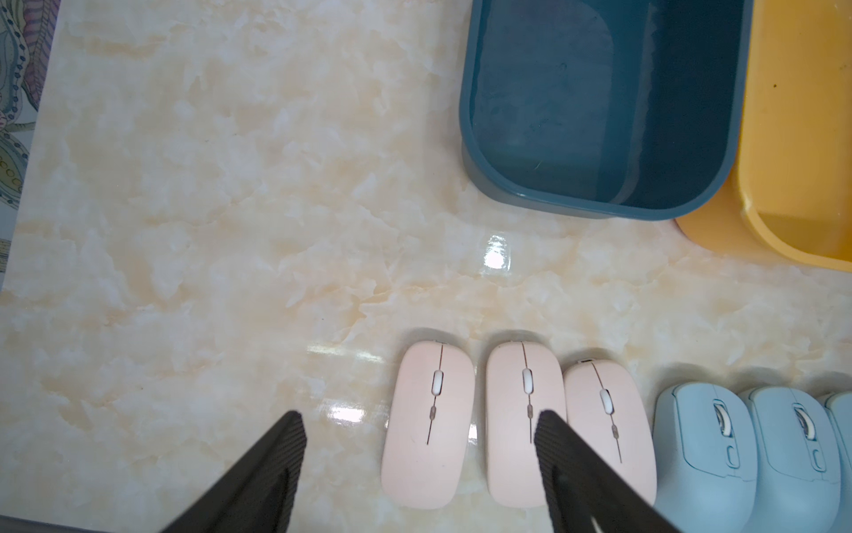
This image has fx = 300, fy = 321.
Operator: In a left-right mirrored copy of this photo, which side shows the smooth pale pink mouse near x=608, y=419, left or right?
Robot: Left.
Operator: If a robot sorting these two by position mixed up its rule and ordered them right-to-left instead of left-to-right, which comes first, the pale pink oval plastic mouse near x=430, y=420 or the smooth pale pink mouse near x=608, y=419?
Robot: The smooth pale pink mouse.
